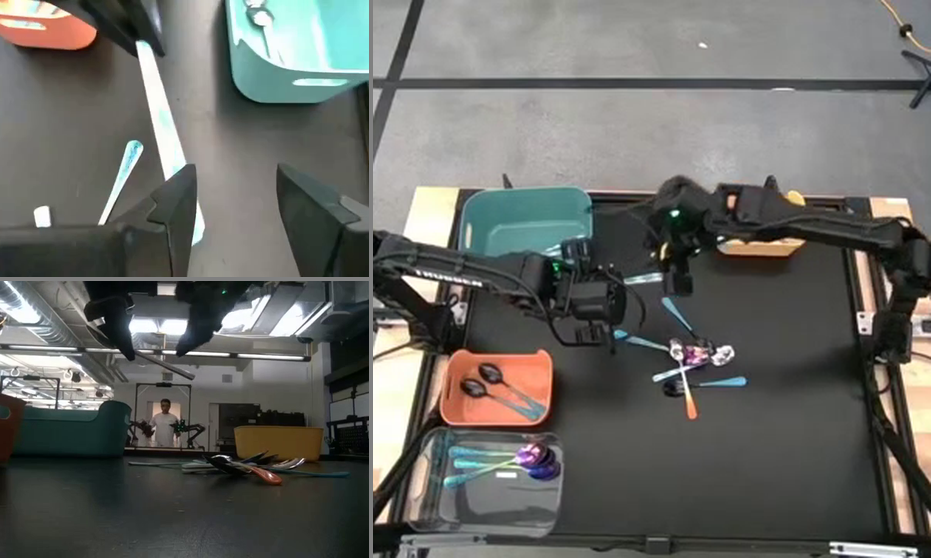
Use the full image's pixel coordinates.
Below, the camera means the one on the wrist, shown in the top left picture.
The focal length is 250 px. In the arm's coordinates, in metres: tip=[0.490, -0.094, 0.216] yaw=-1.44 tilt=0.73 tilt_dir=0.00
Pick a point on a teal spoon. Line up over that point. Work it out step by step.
Teal spoon: at (123, 173)
Spot straight below the gripper: (198, 214)
Gap right in the image ≈ -0.095 m
Gap up in the image ≈ 0.047 m
Image right, in the arm's axes = (cos(yaw), sin(yaw)) = (cos(-1.44), sin(-1.44)) = (0.130, -0.991)
Image up, in the arm's axes = (-sin(yaw), cos(yaw)) = (0.991, 0.130)
Move = gap right * image right + gap up * image up = -0.095 * (0.130, -0.991) + 0.047 * (0.991, 0.130) = (0.034, 0.100) m
New position = tip + move = (0.490, -0.094) + (0.034, 0.100) = (0.524, 0.006) m
Length of the move = sqrt(0.034^2 + 0.100^2) = 0.106 m
Lined up already (within 0.02 m)? 0.106 >= 0.02, so no
